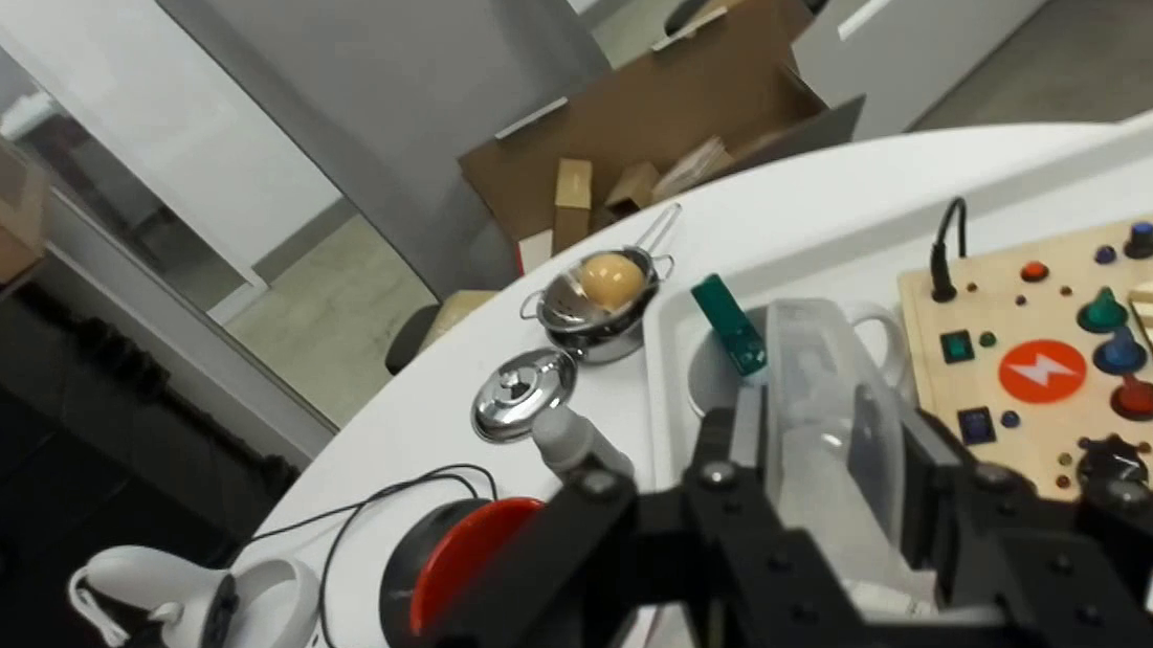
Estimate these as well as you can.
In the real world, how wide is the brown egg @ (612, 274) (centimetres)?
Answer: A grasp on the brown egg @ (612, 274) requires a jaw opening of about 4.7 cm.
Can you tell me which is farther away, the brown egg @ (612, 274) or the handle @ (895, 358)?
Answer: As for the brown egg @ (612, 274) and the handle @ (895, 358), the farther away is the brown egg.
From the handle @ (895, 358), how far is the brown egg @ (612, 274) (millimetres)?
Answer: In the real scene, the handle @ (895, 358) and the brown egg @ (612, 274) are separated by 244 mm, point to point.
